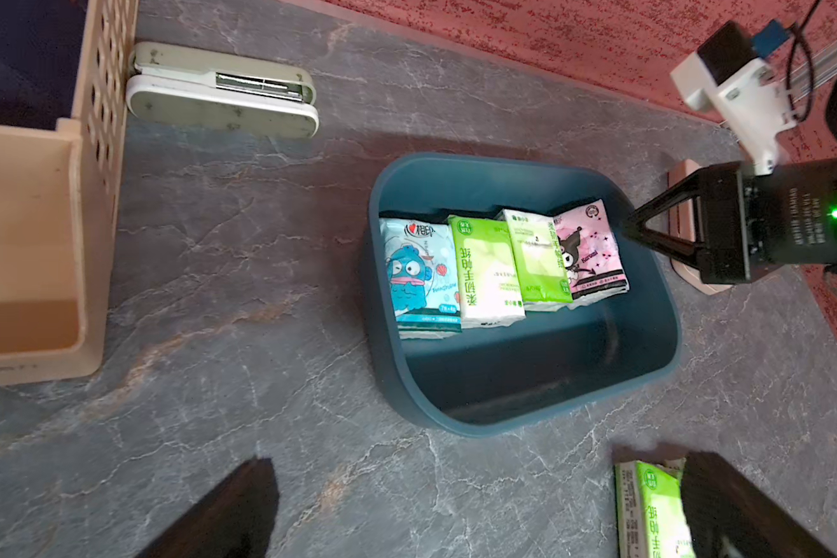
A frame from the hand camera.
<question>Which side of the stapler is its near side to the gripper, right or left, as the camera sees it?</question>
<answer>right</answer>
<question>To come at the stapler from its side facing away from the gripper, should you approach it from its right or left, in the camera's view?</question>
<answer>left</answer>
